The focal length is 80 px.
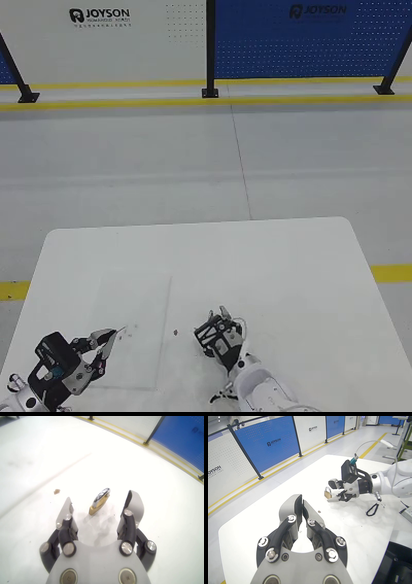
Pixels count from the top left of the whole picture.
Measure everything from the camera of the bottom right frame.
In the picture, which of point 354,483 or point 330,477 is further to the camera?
point 330,477

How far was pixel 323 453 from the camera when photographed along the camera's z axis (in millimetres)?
2486

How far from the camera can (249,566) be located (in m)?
0.230

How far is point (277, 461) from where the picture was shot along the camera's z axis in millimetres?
2130

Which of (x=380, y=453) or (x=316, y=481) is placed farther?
(x=380, y=453)

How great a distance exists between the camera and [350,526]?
0.937 ft

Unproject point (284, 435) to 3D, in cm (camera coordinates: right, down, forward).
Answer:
(-65.0, -167.8, 197.9)

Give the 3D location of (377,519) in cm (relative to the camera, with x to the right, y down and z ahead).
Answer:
(24.7, 7.1, 29.0)

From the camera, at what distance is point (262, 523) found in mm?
339

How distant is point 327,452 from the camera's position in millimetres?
2483

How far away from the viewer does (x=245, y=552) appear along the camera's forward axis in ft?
0.853

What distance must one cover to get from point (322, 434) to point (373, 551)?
3.726 m

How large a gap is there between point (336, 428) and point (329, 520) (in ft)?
14.709

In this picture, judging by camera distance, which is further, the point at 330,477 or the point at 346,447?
the point at 346,447

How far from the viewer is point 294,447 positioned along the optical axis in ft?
7.601

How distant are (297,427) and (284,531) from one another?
2.911 m

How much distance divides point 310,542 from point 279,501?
0.881 feet

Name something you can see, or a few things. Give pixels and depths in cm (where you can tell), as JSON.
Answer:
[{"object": "padlock", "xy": [327, 493], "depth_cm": 36.9}, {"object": "grey box", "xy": [408, 513]}]
